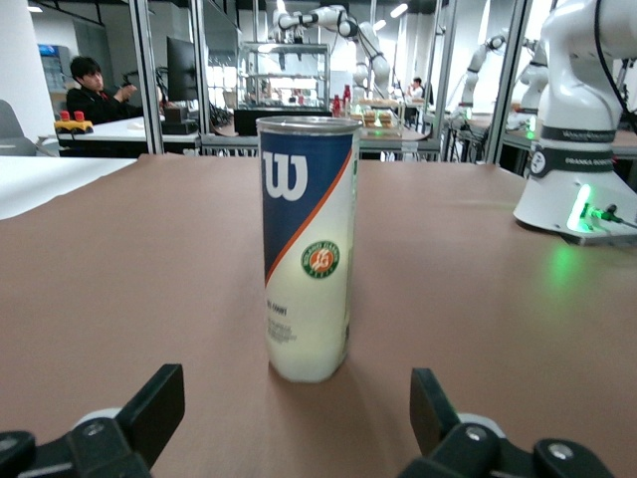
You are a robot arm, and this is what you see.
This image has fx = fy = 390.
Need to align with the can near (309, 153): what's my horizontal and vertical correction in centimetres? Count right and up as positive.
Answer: 0.2, 11.2
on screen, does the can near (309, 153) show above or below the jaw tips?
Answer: above
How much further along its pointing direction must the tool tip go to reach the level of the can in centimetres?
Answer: 9.5
